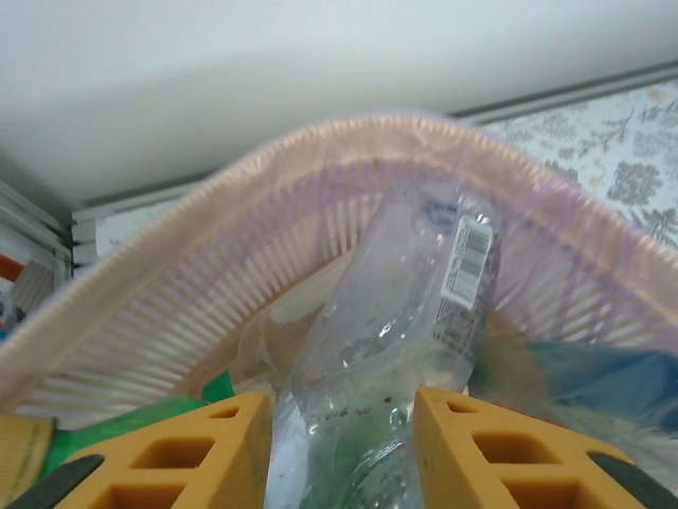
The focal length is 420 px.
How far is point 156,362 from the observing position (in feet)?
0.606

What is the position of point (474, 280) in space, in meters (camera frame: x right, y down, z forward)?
(0.046, 0.008, 0.137)

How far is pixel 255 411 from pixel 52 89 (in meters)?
0.441

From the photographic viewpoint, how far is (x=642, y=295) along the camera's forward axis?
151 mm

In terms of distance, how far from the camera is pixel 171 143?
19.27 inches

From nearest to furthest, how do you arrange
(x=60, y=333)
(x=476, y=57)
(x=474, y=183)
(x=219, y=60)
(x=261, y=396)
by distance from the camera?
(x=261, y=396), (x=60, y=333), (x=474, y=183), (x=219, y=60), (x=476, y=57)

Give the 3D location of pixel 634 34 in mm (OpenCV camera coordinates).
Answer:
(378, -278, 521)

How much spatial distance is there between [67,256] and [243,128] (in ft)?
0.855

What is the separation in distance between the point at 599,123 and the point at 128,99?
21.58 inches

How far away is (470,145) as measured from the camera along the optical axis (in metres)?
0.153

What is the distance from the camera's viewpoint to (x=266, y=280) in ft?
0.676

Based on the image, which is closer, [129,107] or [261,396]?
[261,396]

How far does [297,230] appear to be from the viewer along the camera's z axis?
0.626ft

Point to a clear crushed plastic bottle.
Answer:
[424, 308]

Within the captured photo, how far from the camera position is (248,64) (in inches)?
16.49

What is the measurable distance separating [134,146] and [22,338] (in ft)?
1.330

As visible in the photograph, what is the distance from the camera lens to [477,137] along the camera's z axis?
152mm

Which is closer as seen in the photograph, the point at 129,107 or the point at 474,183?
the point at 474,183
